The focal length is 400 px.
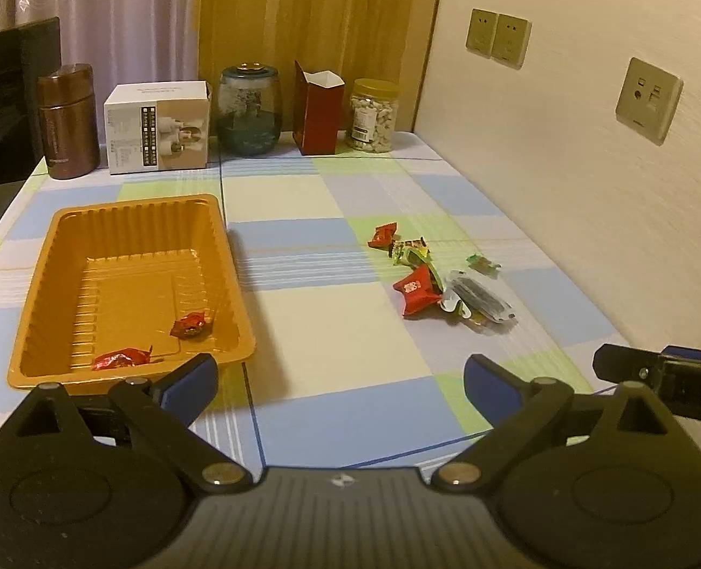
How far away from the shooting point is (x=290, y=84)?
0.760 m

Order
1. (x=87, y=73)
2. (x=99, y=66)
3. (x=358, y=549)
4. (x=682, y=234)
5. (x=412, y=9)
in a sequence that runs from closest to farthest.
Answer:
(x=358, y=549)
(x=682, y=234)
(x=87, y=73)
(x=412, y=9)
(x=99, y=66)

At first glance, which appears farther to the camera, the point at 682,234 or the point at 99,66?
the point at 99,66

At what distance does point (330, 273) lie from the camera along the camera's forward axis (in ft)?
1.618

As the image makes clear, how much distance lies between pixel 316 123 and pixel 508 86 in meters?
0.360

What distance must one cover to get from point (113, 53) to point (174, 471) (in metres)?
1.739

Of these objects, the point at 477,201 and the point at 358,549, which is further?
the point at 477,201

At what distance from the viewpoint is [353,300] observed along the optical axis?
46.1 centimetres

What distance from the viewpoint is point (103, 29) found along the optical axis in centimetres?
112.0

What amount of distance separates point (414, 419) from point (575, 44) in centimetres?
55.4

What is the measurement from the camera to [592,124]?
465 mm

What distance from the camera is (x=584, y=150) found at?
48.9 cm

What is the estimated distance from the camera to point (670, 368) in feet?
0.439

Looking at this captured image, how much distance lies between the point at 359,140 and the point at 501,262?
40.6 centimetres

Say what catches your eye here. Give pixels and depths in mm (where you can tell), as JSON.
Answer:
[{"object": "red carton", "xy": [319, 115], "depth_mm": 698}, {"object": "orange tray", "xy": [56, 243], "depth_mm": 364}, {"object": "nut jar", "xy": [373, 116], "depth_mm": 752}, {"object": "white box", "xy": [157, 127], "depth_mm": 587}, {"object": "brown canister", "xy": [68, 122], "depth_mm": 529}, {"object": "glass jar", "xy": [250, 111]}]

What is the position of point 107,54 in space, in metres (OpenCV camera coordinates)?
(-0.970, -0.903, 1.198)

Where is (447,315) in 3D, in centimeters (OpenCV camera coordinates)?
(11.2, 3.7, 45.9)

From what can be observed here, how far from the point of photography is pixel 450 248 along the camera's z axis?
1.875 feet
